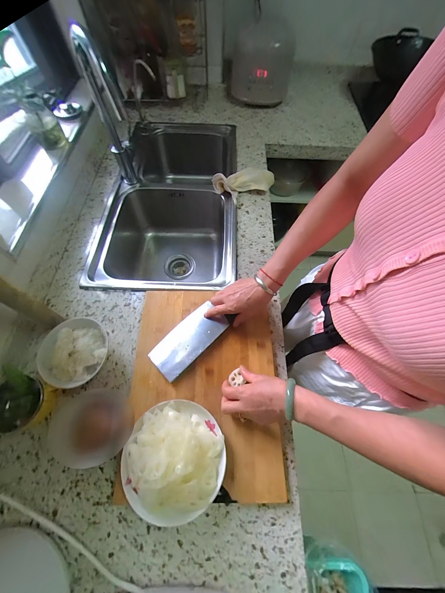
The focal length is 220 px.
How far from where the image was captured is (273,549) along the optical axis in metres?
0.365

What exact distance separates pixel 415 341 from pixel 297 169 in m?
1.117

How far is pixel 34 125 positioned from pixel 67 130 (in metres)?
0.116

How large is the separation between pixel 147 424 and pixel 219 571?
25.4 cm

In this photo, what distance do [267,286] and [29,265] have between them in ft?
1.777

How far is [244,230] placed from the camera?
0.657 m

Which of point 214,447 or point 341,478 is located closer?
point 214,447

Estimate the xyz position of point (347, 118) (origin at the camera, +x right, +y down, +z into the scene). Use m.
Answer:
(0.526, -0.752, 0.934)

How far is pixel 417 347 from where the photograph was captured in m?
0.205

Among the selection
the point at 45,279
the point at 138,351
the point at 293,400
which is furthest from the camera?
the point at 45,279

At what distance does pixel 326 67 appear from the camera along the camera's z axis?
1091 millimetres

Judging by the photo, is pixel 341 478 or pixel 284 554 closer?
pixel 284 554

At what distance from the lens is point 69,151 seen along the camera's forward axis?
2.092 feet

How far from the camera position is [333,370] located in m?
0.401

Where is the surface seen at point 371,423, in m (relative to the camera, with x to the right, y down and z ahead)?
(0.203, 0.173, 0.302)

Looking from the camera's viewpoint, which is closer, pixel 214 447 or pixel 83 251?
pixel 214 447

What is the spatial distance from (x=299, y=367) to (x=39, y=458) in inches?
21.14

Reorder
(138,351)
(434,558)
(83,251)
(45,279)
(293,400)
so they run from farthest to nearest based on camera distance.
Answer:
(434,558) → (83,251) → (45,279) → (138,351) → (293,400)

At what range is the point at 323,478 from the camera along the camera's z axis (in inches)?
41.70

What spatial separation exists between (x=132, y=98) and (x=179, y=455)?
123.5 centimetres

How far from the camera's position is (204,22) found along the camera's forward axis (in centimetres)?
77.5

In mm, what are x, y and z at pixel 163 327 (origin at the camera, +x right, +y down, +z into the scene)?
(-133, 70, 496)

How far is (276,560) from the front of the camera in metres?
0.359
